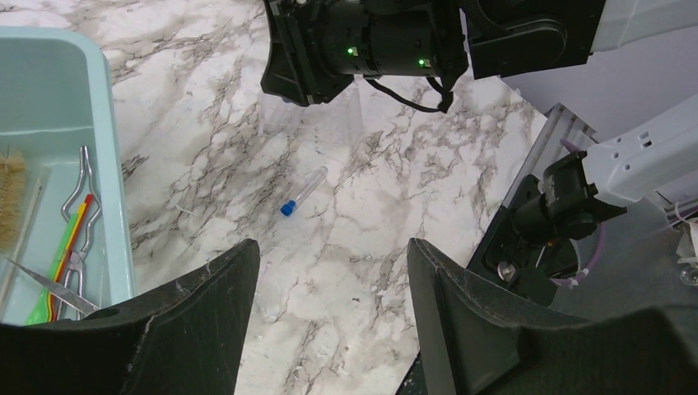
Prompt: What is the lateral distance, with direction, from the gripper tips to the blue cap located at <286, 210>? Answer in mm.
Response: Left by 68 mm.

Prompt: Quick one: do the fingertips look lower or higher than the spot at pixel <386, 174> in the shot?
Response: Lower.

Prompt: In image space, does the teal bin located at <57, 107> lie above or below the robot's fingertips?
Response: Above.

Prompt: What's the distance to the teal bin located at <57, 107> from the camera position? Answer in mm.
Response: 318 mm.

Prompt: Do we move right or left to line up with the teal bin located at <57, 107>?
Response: Left.

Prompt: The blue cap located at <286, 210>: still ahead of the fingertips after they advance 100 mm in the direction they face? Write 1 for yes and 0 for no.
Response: 1

